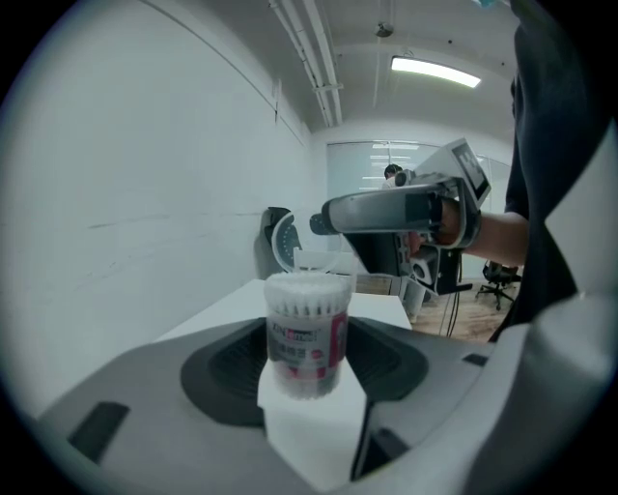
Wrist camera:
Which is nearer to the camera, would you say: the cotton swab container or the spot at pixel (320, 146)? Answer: The cotton swab container
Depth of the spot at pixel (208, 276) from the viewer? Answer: 0.66 m
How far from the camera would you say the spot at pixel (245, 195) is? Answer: 0.91 m
